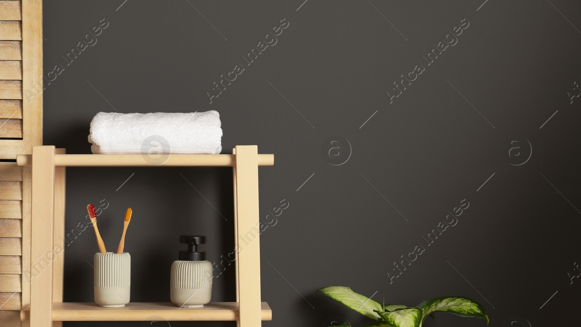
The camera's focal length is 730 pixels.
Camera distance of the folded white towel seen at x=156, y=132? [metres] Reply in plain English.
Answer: Estimated at 1.45 m.
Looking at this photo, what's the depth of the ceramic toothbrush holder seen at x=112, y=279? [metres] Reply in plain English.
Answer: Roughly 1.48 m.
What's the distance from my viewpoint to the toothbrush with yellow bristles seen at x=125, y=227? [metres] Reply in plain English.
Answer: About 1.51 m.
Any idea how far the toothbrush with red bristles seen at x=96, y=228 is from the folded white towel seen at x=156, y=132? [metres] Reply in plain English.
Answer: They're about 0.24 m apart.
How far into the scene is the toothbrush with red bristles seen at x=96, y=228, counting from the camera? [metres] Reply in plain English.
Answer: 1.51 m, roughly.
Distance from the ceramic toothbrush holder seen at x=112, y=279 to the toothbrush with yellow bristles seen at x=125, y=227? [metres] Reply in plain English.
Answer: roughly 0.11 m
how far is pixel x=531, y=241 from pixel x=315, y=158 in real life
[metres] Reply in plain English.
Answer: They're about 0.52 m apart.
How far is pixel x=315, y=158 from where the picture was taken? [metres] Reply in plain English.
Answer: Roughly 1.64 m.
